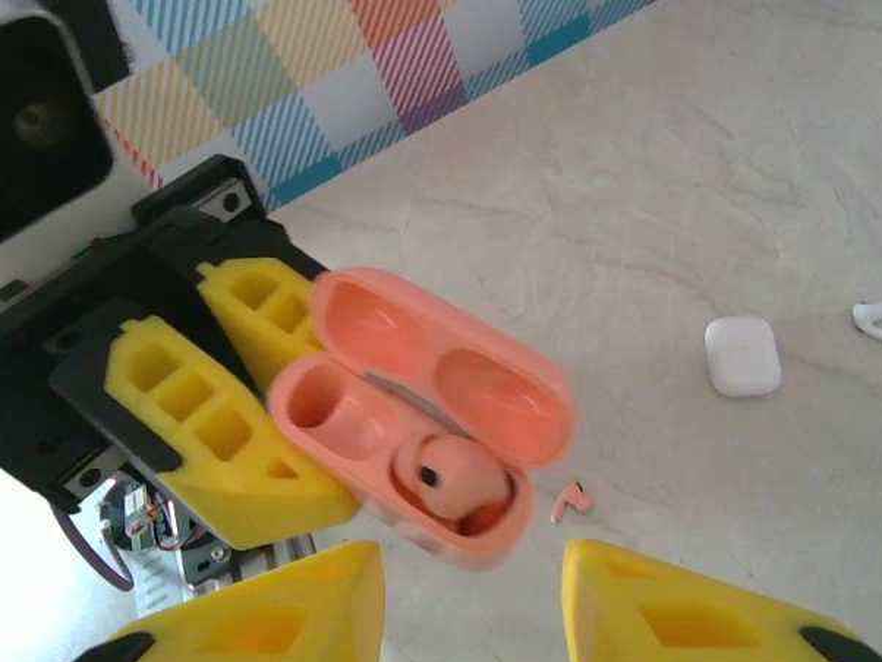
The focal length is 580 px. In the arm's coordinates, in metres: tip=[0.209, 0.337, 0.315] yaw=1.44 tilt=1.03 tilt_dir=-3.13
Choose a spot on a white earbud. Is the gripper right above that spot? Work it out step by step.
White earbud: pixel (868, 314)
Going straight down, the gripper lands at: (487, 584)
Offset right in the picture ≈ 0.219 m
Offset up in the picture ≈ 0.211 m
Picture right, in the arm's axes = (cos(yaw), sin(yaw)) = (cos(1.44), sin(1.44)) = (0.130, 0.991)
Picture up, in the arm's axes = (-sin(yaw), cos(yaw)) = (-0.991, 0.130)
Move = offset right × picture right + offset up × picture up = 0.219 × (0.130, 0.991) + 0.211 × (-0.991, 0.130) = (-0.181, 0.244) m
Target = tip + move = (0.209, 0.337) + (-0.181, 0.244) = (0.028, 0.581) m
Length of the move = √((-0.181)² + 0.244²) = 0.304 m
Lined up (within 0.02 m)? 0.304 ≥ 0.02, so no
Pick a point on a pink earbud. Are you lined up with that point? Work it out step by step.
Pink earbud: pixel (450, 472)
Going straight down, the gripper lands at: (487, 584)
Offset right in the picture ≈ -0.003 m
Offset up in the picture ≈ 0.018 m
Picture right, in the arm's axes = (cos(yaw), sin(yaw)) = (cos(1.44), sin(1.44)) = (0.130, 0.991)
Picture up, in the arm's axes = (-sin(yaw), cos(yaw)) = (-0.991, 0.130)
Move = offset right × picture right + offset up × picture up = -0.003 × (0.130, 0.991) + 0.018 × (-0.991, 0.130) = (-0.018, -0.001) m
Target = tip + move = (0.209, 0.337) + (-0.018, -0.001) = (0.191, 0.336) m
Length of the move = √((-0.018)² + (-0.001)²) = 0.018 m
Lined up (within 0.02 m)? 0.018 < 0.02, so yes
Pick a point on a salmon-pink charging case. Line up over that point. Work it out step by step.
Salmon-pink charging case: pixel (412, 372)
Going straight down, the gripper lands at: (487, 584)
Offset right in the picture ≈ -0.012 m
Offset up in the picture ≈ 0.039 m
Picture right, in the arm's axes = (cos(yaw), sin(yaw)) = (cos(1.44), sin(1.44)) = (0.130, 0.991)
Picture up, in the arm's axes = (-sin(yaw), cos(yaw)) = (-0.991, 0.130)
Move = offset right × picture right + offset up × picture up = -0.012 × (0.130, 0.991) + 0.039 × (-0.991, 0.130) = (-0.040, -0.007) m
Target = tip + move = (0.209, 0.337) + (-0.040, -0.007) = (0.169, 0.330) m
Length of the move = √((-0.040)² + (-0.007)²) = 0.041 m
Already lined up (within 0.02 m)? 0.041 ≥ 0.02, so no
